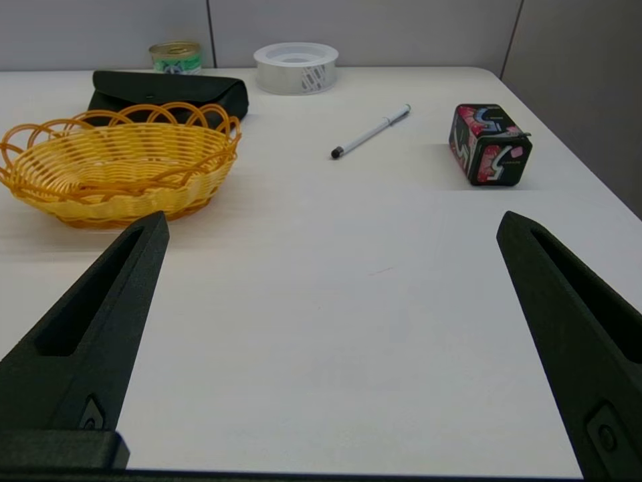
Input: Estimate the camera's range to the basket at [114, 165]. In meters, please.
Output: Roughly 0.366 m.
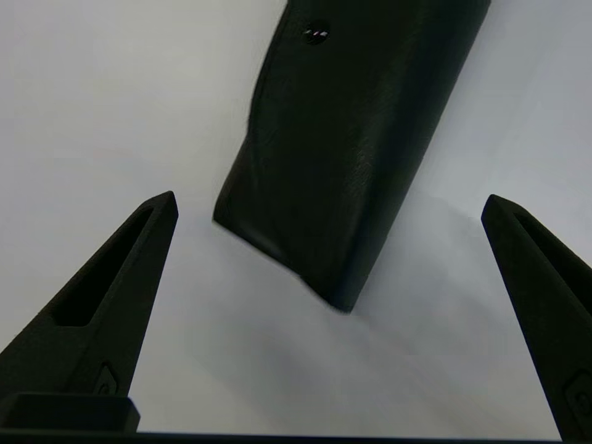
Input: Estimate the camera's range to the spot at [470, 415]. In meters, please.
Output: Roughly 0.166 m.
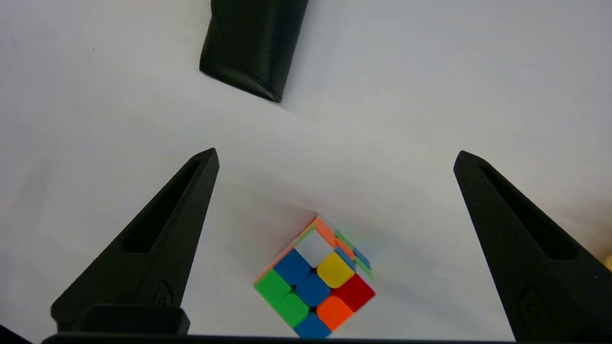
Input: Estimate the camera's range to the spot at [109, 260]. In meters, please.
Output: Roughly 0.076 m.
